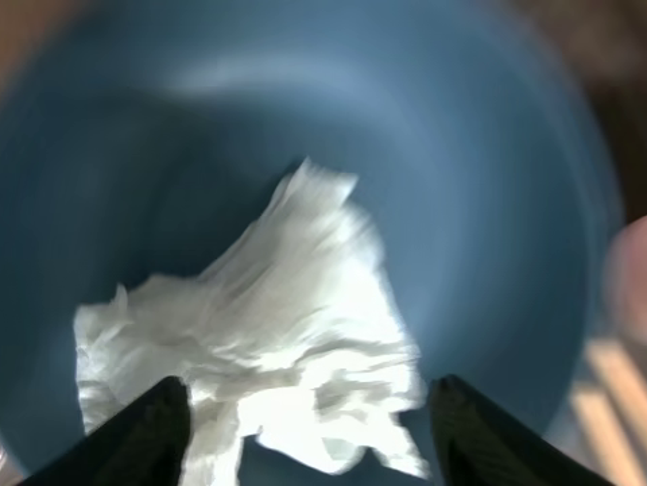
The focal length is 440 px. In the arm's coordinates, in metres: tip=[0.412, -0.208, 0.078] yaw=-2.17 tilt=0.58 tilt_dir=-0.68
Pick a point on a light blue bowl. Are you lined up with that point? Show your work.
Light blue bowl: pixel (185, 93)
Spot straight below the gripper: (294, 360)
Error right in the picture ≈ -0.045 m
Error up in the picture ≈ 0.101 m
Picture right, in the arm's axes = (cos(yaw), sin(yaw)) = (cos(-2.17), sin(-2.17)) = (-0.564, -0.826)
Picture up, in the arm's axes = (-sin(yaw), cos(yaw)) = (0.826, -0.564)
Move = error right × picture right + error up × picture up = -0.045 × (-0.564, -0.826) + 0.101 × (0.826, -0.564) = (0.109, -0.020) m
Target = tip + move = (0.412, -0.208) + (0.109, -0.020) = (0.521, -0.228) m
Distance to move = √(0.109² + (-0.020)²) = 0.111 m
Lined up (within 0.02 m)? 0.111 ≥ 0.02, so no
